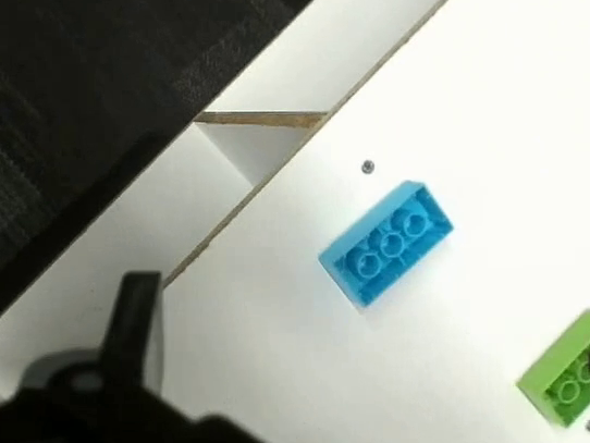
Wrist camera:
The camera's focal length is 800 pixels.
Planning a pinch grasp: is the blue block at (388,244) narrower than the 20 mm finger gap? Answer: no
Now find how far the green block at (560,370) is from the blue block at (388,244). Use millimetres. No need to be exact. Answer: 135 mm
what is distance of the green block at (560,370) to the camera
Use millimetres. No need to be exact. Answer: 461 mm
